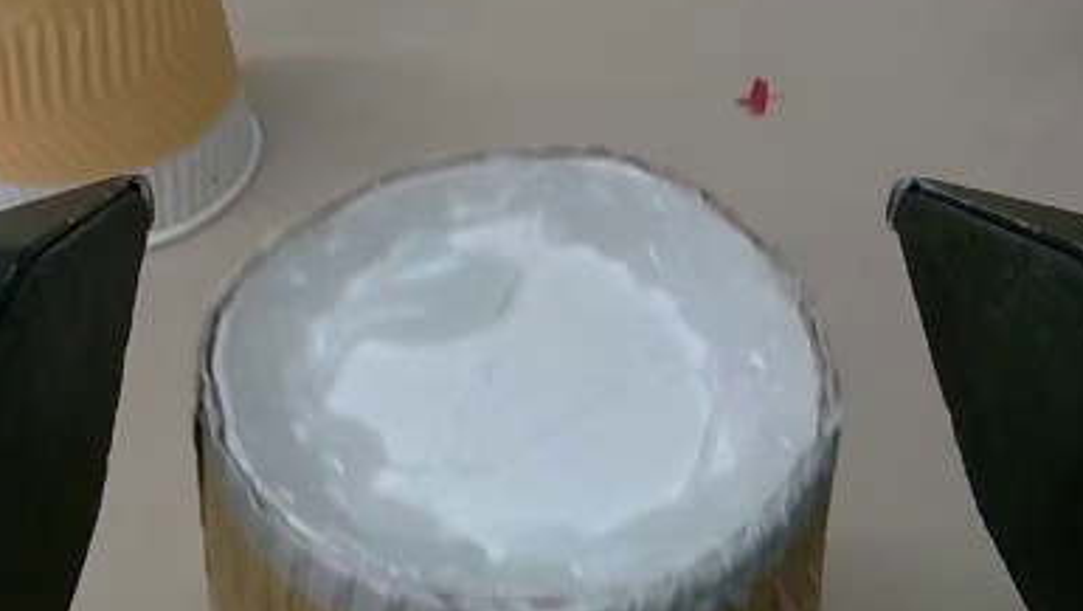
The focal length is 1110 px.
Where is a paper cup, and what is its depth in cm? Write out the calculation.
Location: (516, 432)
Opposite edges: (201, 482), (828, 482)
Span in pixels = 828 - 201 = 627 px
Real span ≈ 4.8 cm
Depth = focal length * real span / span in pixels = 1110 * 4.8 / 627 = 8.5 cm
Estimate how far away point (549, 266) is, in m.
0.099
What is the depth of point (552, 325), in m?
0.091
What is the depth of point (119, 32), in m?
0.209
